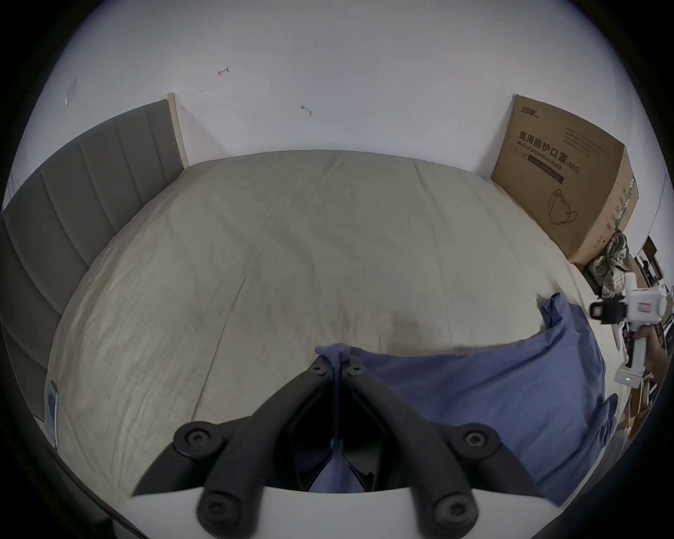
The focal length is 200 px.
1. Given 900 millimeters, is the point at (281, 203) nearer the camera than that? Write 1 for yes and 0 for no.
1
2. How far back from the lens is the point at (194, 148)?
649 millimeters
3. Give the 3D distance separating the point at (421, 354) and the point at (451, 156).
908 millimeters
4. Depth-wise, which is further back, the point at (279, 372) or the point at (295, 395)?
the point at (279, 372)
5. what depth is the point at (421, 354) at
199 millimeters
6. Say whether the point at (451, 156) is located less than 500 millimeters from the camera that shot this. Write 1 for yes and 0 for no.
0
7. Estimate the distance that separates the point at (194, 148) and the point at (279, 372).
1015 millimeters
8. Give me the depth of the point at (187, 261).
274 millimeters
